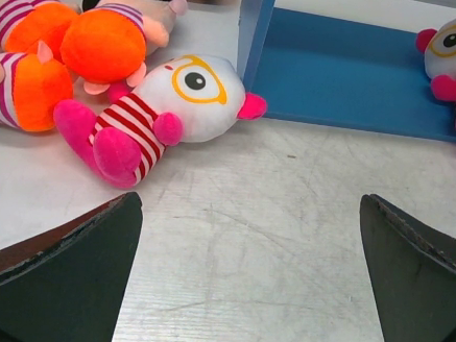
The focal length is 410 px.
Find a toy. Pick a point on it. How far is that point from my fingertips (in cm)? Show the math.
Where the fingertips would meet: at (252, 202), depth ≈ 14.9 cm
Toy: at (190, 100), depth ≈ 39.4 cm
Forward = object depth - fingertip depth = 39.4 - 14.9 = 24.5 cm
Right of the fingertips ≈ -6.7 cm
Down from the fingertips ≈ -6.9 cm
Total distance = sqrt(forward^2 + right^2 + down^2) = sqrt(24.5^2 + (-6.7)^2 + (-6.9)^2) = 26.3 cm
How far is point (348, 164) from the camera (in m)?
0.496
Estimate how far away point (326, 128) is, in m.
0.518
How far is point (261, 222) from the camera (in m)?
0.433
